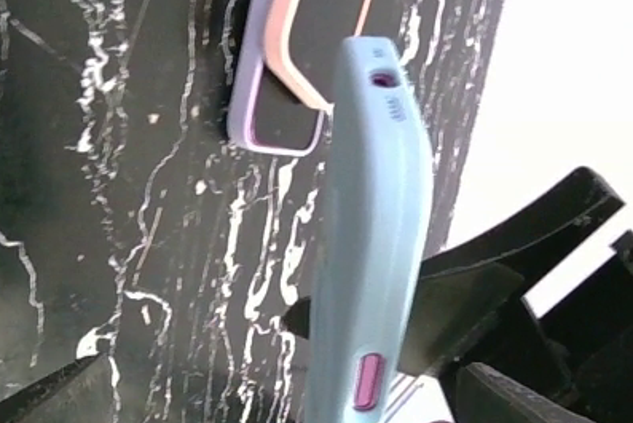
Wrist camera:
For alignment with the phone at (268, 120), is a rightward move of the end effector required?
no

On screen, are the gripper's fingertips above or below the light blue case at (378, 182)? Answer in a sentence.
In the image, the gripper's fingertips are below the light blue case at (378, 182).

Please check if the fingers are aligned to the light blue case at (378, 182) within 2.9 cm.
no

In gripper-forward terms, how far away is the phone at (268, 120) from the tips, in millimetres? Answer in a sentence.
Depth-wise, along the approach, the phone at (268, 120) lies in front of the fingers by 178 mm.

